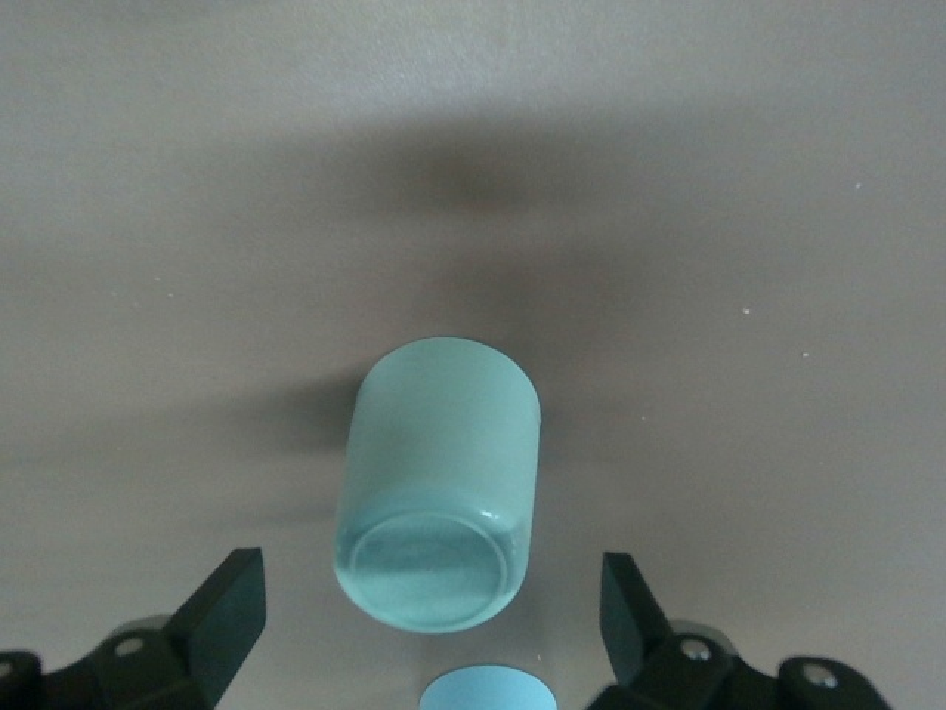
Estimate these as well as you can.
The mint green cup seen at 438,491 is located 26 millimetres from the end effector's fingertips.
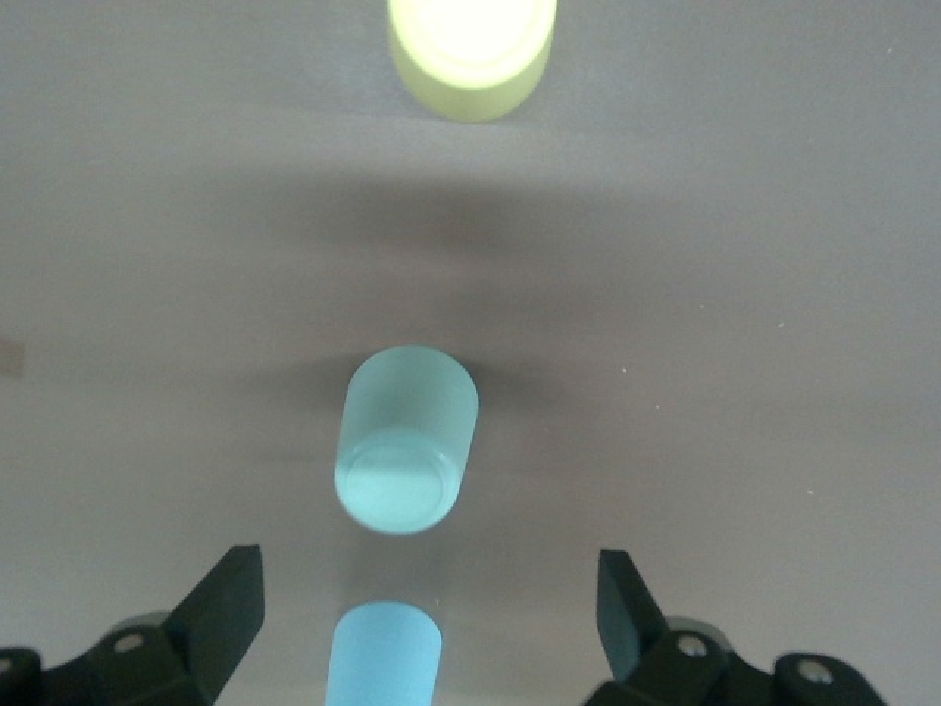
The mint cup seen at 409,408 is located 108 millimetres from the end effector's fingertips.
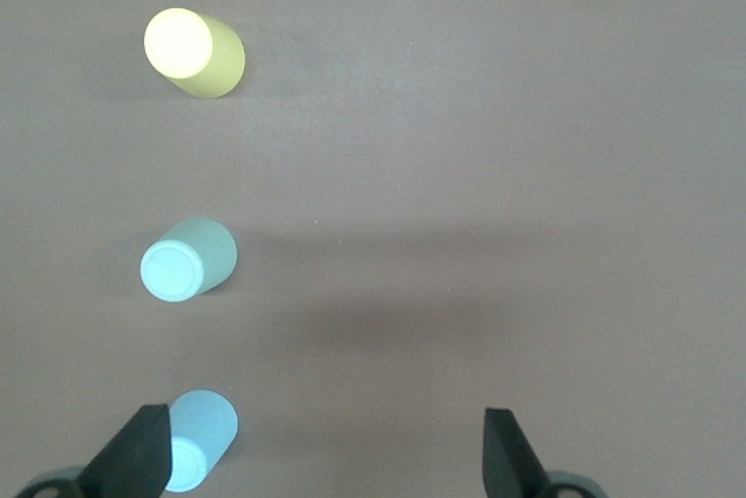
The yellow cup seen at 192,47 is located 363 millimetres from the end effector's fingertips.
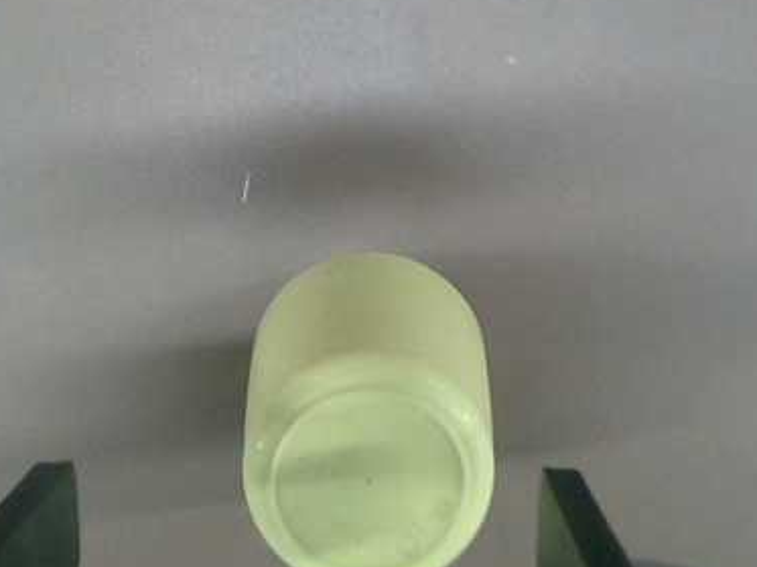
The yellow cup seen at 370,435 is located 15 millimetres from the end effector's fingertips.
